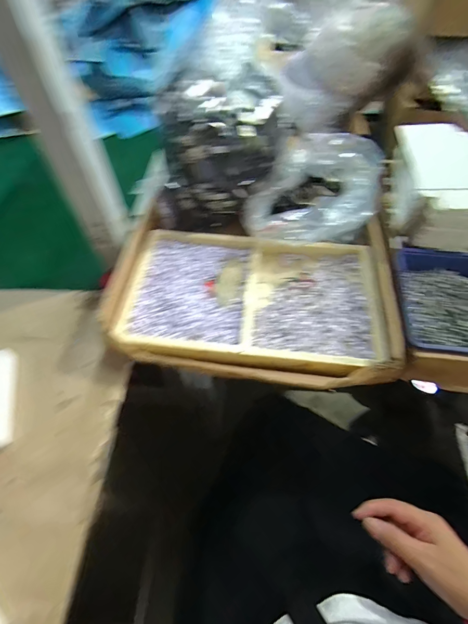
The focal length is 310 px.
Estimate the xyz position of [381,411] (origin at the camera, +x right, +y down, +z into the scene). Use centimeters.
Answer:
(51.9, 34.9, 108.7)

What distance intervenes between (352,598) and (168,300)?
38.4 centimetres

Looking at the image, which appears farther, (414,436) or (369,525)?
(414,436)

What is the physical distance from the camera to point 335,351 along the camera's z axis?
1.224ft

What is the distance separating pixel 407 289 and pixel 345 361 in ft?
0.40

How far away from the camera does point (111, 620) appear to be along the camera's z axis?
0.73 meters

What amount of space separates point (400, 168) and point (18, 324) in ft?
1.90

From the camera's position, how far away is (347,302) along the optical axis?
1.355 feet

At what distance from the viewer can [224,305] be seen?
0.42 meters

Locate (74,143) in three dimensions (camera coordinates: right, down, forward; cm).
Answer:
(-39.2, -41.5, 76.3)

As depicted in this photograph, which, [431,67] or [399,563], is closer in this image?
[399,563]

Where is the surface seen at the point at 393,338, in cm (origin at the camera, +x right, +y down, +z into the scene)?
(18.0, 3.0, 35.0)

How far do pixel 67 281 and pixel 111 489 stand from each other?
23.06 inches

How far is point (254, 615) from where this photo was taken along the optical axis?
1.109 feet

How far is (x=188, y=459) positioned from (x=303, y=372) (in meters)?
0.72

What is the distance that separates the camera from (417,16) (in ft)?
1.64

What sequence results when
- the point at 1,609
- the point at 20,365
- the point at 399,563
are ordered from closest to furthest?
the point at 1,609
the point at 399,563
the point at 20,365

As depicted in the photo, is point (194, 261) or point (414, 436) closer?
point (194, 261)

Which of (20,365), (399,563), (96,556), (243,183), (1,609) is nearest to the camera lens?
(1,609)

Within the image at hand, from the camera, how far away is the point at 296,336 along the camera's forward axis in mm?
383

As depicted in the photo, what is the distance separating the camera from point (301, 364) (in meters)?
0.36

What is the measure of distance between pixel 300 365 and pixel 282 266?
165mm

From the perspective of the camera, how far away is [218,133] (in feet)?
1.22
